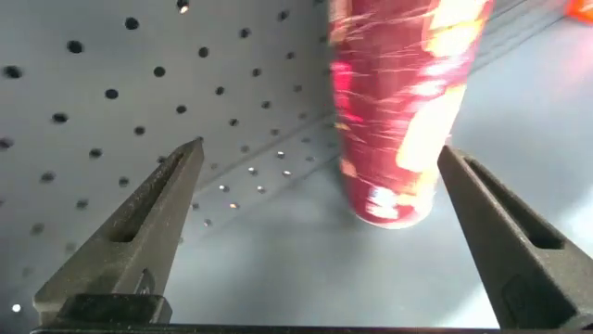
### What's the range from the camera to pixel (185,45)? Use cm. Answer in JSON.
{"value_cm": 15.5}

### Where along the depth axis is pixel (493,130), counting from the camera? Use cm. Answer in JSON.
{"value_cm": 28.9}

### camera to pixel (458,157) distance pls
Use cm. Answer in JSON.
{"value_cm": 11.3}

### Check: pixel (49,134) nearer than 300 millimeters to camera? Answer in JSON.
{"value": true}

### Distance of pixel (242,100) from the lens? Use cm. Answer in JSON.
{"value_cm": 19.4}

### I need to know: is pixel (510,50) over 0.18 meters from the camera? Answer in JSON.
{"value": true}

